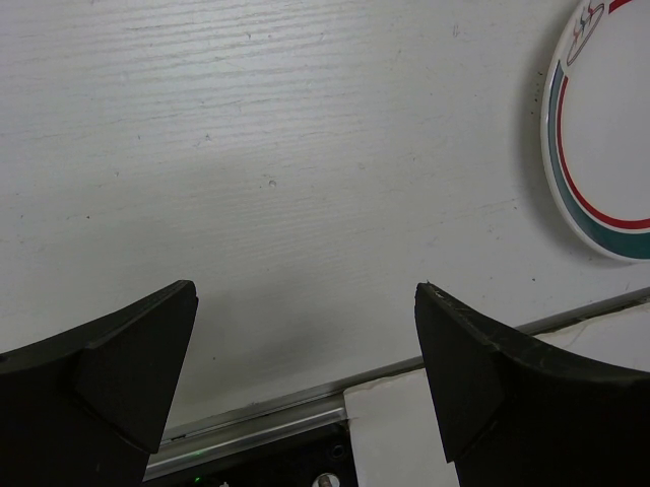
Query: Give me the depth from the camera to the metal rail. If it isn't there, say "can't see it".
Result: It's 250 mm away.
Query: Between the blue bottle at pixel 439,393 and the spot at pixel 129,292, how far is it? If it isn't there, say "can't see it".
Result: can't see it
